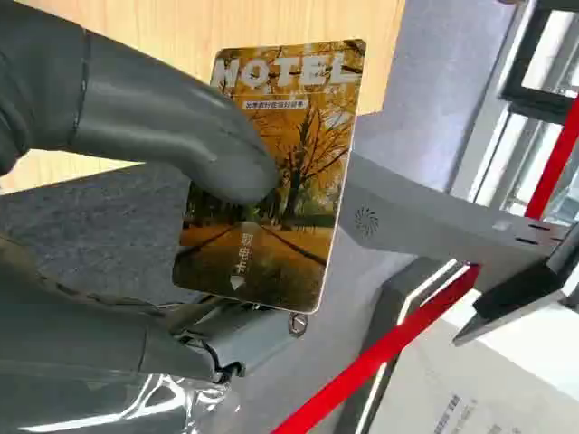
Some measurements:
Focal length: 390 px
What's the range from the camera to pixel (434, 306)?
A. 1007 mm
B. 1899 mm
A. 1007 mm
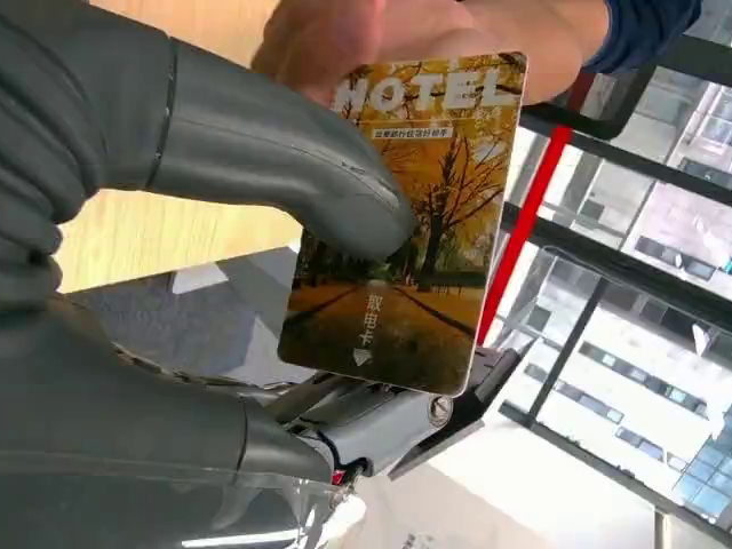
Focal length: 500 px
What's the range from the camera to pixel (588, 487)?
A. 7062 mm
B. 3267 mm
B. 3267 mm
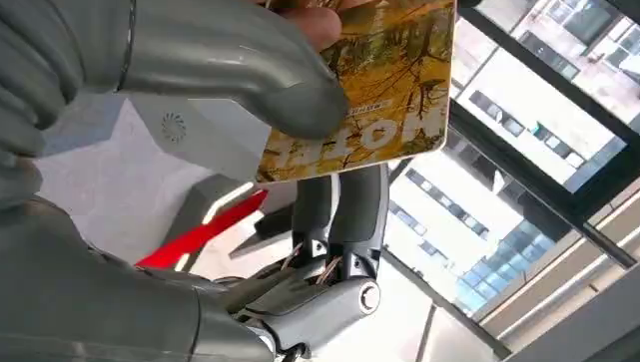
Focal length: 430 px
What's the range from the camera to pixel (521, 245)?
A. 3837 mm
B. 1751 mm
A. 3837 mm
